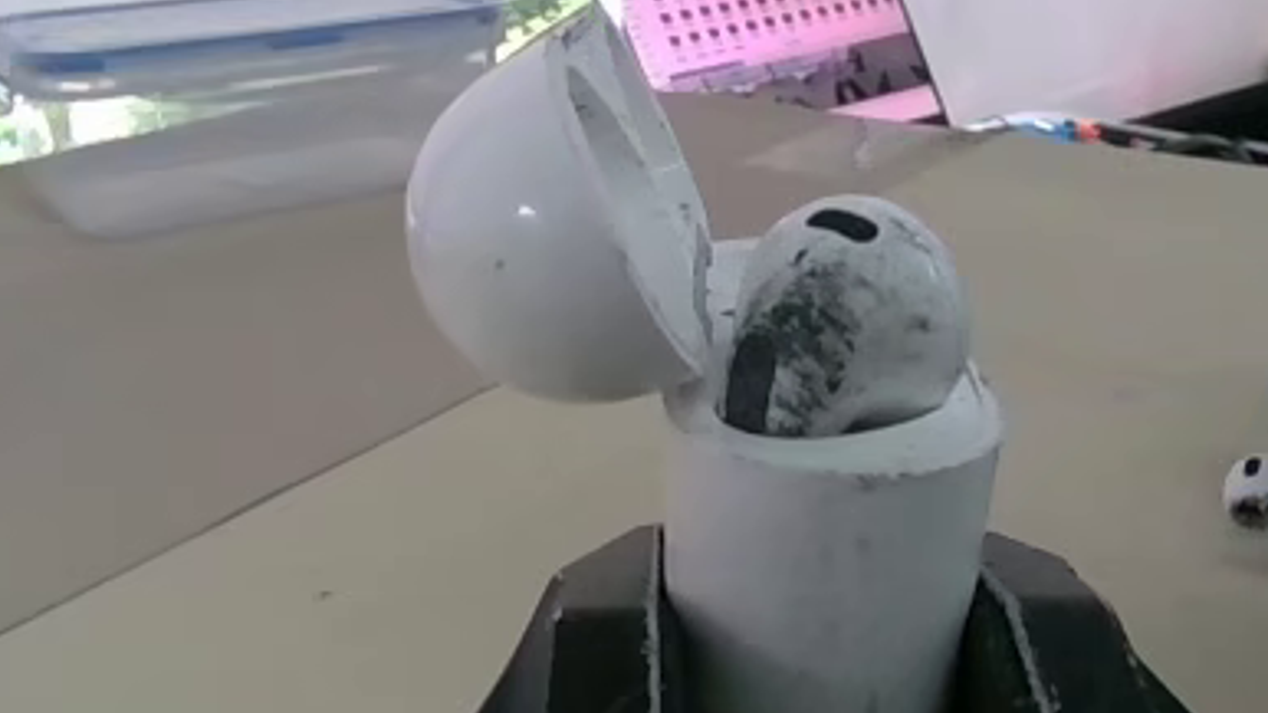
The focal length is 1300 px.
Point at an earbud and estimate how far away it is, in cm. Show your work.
Location: (849, 340)
Edge pixels: (734, 317), (970, 317)
Size in pixels = 970 - 734 = 236 px
Actual size ~ 1.4 cm
Distance = focal length * actual size / size in pixels = 1300 * 1.4 / 236 = 7.7 cm
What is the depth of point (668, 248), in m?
0.074
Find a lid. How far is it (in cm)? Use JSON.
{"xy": [24, 50], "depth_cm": 47.3}
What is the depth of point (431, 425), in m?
0.340
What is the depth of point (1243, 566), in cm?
27.1
